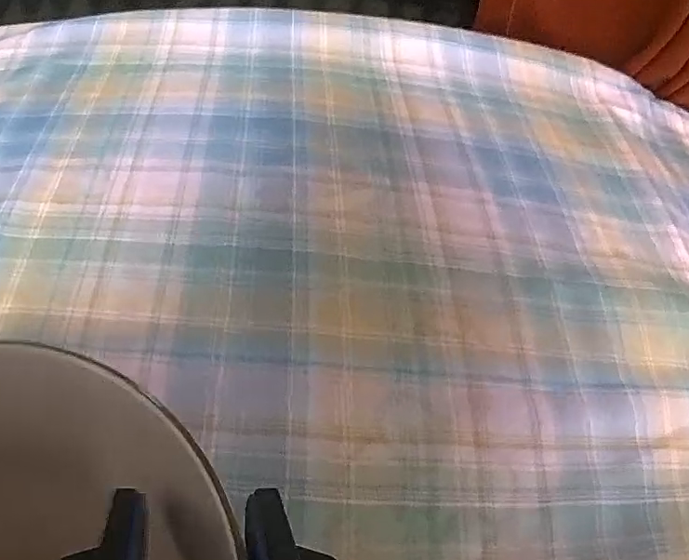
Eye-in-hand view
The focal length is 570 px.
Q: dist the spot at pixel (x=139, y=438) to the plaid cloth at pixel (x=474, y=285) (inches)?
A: 8.6 inches
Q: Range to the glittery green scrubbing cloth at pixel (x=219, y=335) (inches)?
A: not in view
